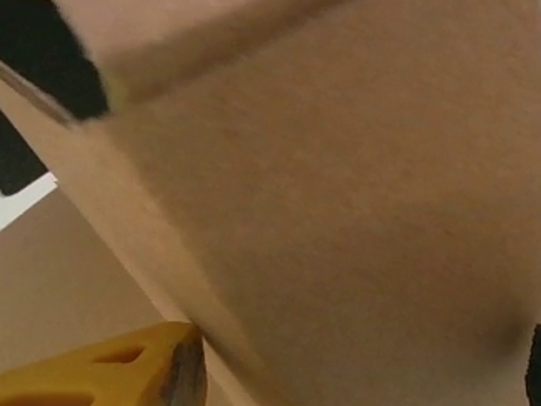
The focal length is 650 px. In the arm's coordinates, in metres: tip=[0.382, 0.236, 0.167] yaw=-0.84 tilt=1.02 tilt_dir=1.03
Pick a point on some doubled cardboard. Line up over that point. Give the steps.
Doubled cardboard: at (317, 172)
Where the gripper would land: (370, 360)
Offset right in the image ~ 0.013 m, after correcting for the viewing angle (in raw pixels, the point is left of the landing spot)
Offset up in the image ~ 0.011 m
Image right, in the arm's axes = (cos(yaw), sin(yaw)) = (cos(-0.84), sin(-0.84)) = (0.667, -0.745)
Image up, in the arm's axes = (-sin(yaw), cos(yaw)) = (0.745, 0.667)
Move = offset right * image right + offset up * image up = 0.013 * (0.667, -0.745) + 0.011 * (0.745, 0.667) = (0.017, -0.002) m
Goal = tip + move = (0.382, 0.236) + (0.017, -0.002) = (0.399, 0.234) m
Distance to move = sqrt(0.017**2 + (-0.002)**2) = 0.017 m
Lined up already (within 0.02 m)? 0.017 < 0.02, so yes
